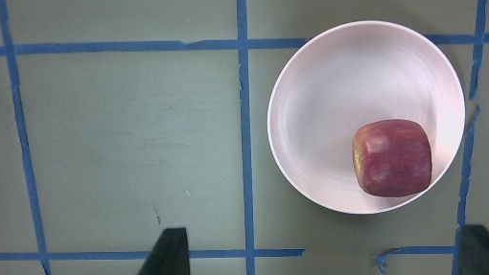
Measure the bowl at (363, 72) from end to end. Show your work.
True size ≈ 19.5 cm
Edges: (267, 117), (464, 117)
Size in the image = 464 − 267 = 197 px
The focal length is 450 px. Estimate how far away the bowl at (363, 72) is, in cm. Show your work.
Distance = focal length × true size / size in the image = 450 × 19.5 / 197 = 44.5 cm
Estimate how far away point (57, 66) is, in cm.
45.9
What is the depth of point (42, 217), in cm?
50.4
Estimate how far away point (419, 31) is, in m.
0.450
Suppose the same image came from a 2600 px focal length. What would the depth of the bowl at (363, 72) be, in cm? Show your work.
Distance = focal length × true size / size in the image = 2600 × 19.5 / 197 = 257.4 cm
